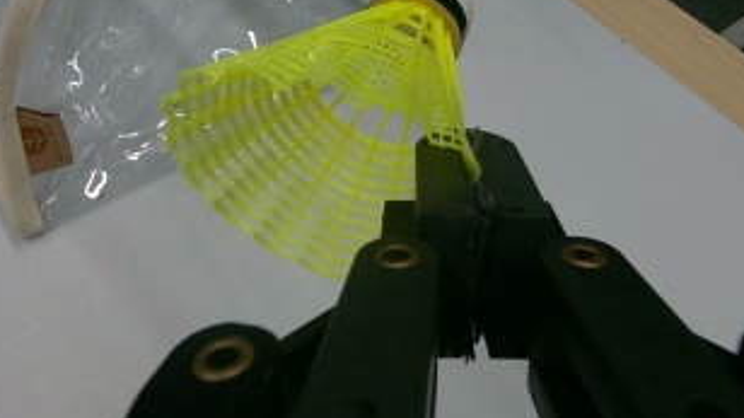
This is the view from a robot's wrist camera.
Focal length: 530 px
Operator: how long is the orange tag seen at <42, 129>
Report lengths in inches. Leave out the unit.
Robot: 1.0
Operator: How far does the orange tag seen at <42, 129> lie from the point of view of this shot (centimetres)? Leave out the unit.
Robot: 22.7
